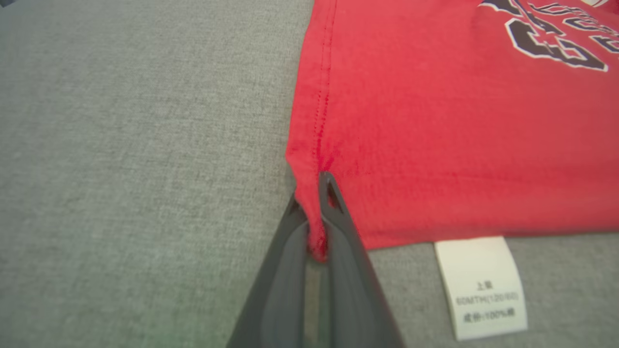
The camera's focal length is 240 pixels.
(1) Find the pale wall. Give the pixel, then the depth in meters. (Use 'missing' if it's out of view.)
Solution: missing
